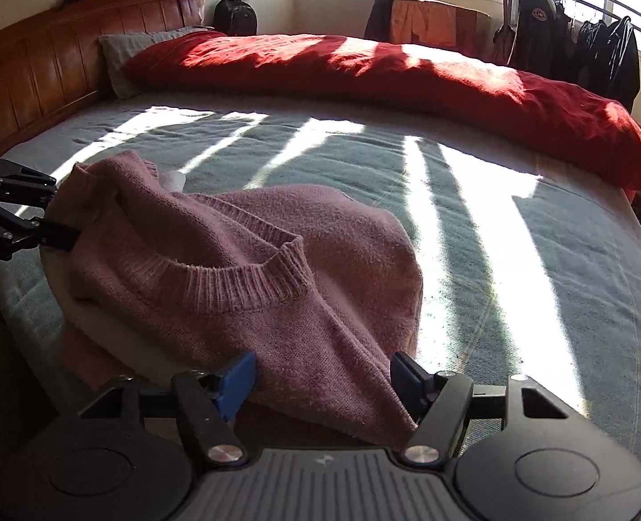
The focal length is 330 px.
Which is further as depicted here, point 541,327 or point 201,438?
point 541,327

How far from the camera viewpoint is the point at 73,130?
82.6 cm

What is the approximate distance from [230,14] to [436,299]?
7.122ft

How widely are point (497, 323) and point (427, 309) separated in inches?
2.62

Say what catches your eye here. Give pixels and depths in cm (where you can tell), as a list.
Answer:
- long red quilt [380,76]: 68.8 cm
- wooden headboard [36,76]
- sweater [255,241]: 16.8 cm

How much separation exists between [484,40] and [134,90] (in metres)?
1.846

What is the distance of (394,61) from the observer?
692mm

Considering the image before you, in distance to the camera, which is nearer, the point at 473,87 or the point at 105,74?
the point at 473,87

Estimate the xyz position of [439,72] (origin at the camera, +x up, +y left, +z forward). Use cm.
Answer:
(43.2, -26.9, 63.8)

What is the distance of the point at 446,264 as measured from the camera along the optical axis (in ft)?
1.041

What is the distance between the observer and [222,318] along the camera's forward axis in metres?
0.141

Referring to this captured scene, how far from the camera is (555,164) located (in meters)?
0.565

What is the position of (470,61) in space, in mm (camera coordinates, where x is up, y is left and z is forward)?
(561, -411, 737)

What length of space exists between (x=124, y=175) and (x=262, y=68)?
799mm

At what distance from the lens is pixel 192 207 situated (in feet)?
0.542

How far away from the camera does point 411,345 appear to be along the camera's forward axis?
0.221m

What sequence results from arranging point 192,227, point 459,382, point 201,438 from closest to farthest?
point 201,438
point 459,382
point 192,227

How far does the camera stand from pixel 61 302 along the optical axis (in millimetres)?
184
